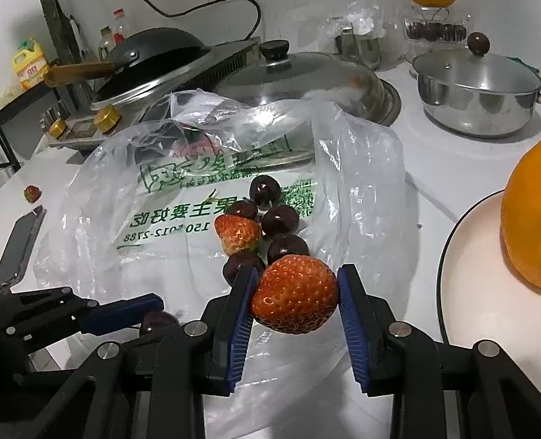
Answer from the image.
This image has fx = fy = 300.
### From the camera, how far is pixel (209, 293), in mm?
214 millimetres.

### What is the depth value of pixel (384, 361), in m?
0.070 metres.

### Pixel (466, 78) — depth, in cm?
26.7 centimetres.

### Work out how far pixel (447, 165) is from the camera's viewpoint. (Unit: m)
0.248 metres.

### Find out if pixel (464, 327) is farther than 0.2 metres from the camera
No.

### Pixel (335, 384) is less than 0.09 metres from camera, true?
No.

